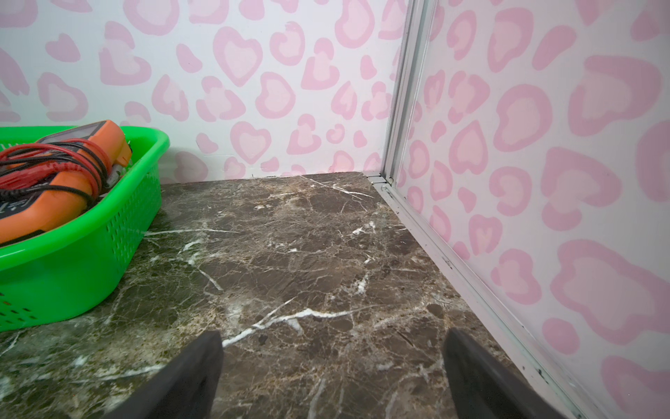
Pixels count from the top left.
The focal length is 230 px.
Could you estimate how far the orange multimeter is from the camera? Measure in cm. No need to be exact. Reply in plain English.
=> Close to 18 centimeters.
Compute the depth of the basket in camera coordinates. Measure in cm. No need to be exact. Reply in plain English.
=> Around 18 centimeters.
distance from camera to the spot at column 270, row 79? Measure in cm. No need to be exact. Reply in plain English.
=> Looks like 42 centimeters.
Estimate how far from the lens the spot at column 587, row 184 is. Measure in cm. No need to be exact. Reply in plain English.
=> Depth: 23 centimeters.
